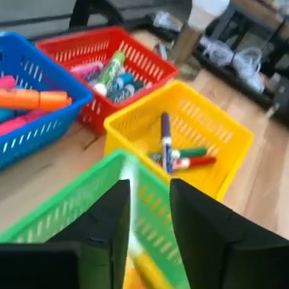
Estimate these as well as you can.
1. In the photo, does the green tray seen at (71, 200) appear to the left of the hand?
yes
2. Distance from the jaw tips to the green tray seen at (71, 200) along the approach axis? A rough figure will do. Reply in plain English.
The green tray seen at (71, 200) lies ahead of the gripper tips, along the gripper axis, by 5 cm.
